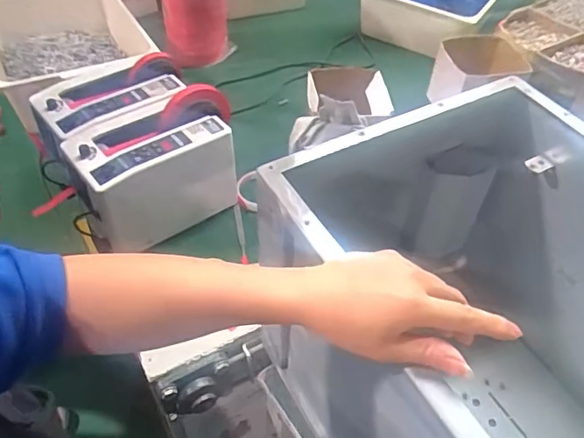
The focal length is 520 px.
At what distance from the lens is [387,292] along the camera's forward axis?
32.2cm

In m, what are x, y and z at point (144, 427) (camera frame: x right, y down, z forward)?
(-0.370, 0.520, 1.293)

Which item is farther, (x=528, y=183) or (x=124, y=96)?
(x=124, y=96)

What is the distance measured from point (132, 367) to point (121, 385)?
55mm

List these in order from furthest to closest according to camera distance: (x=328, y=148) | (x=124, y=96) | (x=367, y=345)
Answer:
(x=124, y=96) > (x=328, y=148) > (x=367, y=345)

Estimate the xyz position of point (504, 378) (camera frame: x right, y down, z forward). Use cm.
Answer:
(26.4, 19.8, 64.0)

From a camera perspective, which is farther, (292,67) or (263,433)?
(292,67)

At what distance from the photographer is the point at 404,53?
3.923 feet

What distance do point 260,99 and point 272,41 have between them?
0.678ft

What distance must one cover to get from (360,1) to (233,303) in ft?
3.268

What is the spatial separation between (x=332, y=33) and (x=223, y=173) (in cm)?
55.3

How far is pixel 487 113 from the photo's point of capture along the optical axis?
53.5cm

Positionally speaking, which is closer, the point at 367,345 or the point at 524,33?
the point at 367,345

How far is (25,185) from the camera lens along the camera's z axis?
1.134 m

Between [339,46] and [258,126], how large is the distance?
29.4 centimetres

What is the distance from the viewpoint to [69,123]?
759 mm

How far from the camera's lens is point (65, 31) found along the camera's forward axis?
3.620 ft

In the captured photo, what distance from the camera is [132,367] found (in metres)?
1.310

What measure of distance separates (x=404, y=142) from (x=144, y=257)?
0.911ft

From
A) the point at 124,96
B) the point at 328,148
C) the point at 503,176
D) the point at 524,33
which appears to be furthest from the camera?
the point at 524,33

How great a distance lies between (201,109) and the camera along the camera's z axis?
75.9 centimetres

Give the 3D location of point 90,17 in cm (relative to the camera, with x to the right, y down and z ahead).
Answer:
(-44.2, -44.3, 113.4)

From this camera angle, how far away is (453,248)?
2.287 feet
